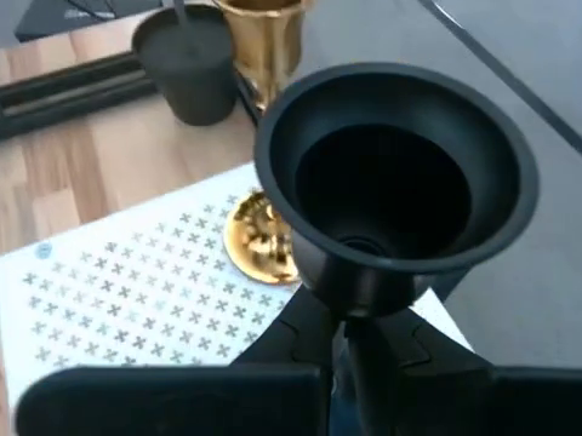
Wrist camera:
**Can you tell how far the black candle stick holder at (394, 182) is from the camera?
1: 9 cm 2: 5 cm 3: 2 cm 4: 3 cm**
1

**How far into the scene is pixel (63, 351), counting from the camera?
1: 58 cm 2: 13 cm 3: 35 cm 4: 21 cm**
4

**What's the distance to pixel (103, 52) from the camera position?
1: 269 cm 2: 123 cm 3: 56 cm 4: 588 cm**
3

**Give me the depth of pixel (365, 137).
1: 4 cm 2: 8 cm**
2

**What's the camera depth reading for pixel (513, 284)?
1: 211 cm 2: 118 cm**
2

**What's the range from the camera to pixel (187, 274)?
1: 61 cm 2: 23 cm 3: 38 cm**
2

